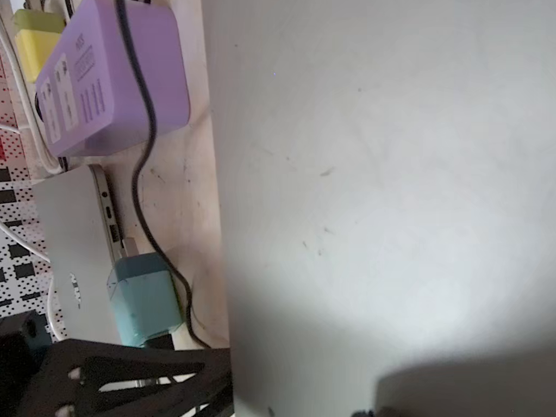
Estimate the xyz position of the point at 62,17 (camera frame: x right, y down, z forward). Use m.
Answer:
(-0.159, -0.136, 0.344)

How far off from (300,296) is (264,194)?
0.104ft

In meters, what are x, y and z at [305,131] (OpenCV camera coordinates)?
(0.008, -0.019, 0.099)

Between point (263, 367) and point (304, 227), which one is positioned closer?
point (304, 227)

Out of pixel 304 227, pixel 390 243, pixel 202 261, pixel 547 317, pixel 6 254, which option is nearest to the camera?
pixel 547 317

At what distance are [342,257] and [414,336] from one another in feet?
0.09

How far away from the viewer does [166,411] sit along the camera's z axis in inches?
6.20

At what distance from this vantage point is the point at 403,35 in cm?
7.1

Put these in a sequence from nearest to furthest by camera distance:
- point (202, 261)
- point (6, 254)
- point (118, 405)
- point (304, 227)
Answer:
point (304, 227) < point (118, 405) < point (202, 261) < point (6, 254)

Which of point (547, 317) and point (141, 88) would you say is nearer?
point (547, 317)

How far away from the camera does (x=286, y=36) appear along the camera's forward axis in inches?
3.93

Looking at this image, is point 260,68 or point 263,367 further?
point 263,367

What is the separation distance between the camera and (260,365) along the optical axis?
0.473ft

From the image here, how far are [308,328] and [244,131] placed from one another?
0.201ft

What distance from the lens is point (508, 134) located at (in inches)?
2.22

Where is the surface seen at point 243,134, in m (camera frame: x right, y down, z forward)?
(-0.009, -0.022, 0.125)

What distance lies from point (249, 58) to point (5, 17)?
58.0 centimetres

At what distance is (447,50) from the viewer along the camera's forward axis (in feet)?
0.21

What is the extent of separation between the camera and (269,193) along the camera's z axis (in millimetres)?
117

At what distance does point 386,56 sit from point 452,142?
0.075 ft

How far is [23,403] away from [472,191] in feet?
0.57

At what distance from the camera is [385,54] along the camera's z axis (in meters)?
0.07

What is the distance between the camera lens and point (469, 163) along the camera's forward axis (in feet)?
0.21
